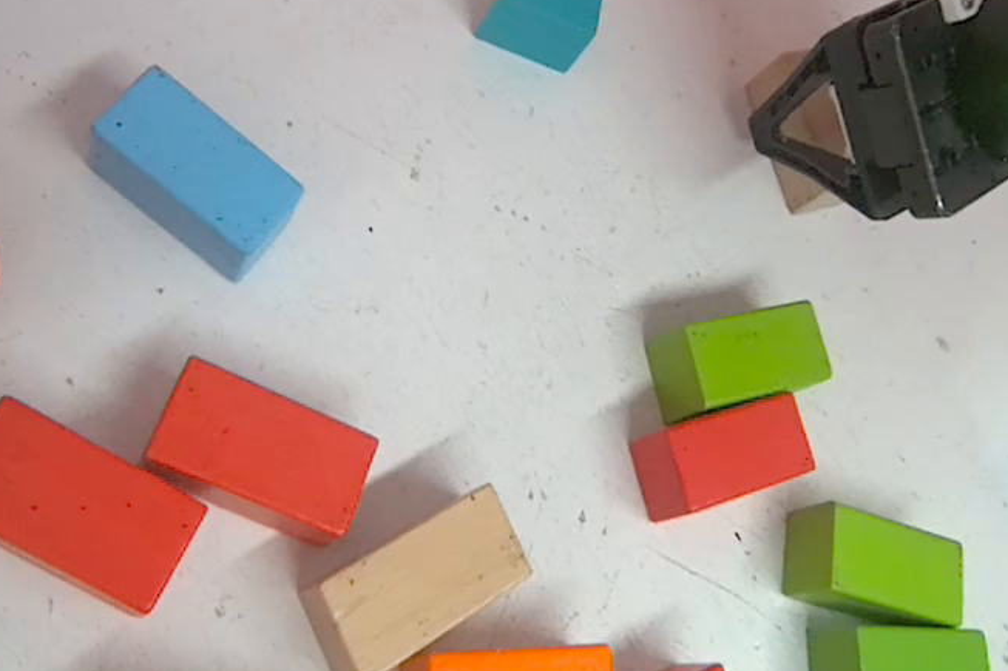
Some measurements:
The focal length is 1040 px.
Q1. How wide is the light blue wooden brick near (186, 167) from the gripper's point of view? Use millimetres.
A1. 36 mm

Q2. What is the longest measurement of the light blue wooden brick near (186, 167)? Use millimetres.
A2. 60 mm

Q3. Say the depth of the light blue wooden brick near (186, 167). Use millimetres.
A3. 315 mm

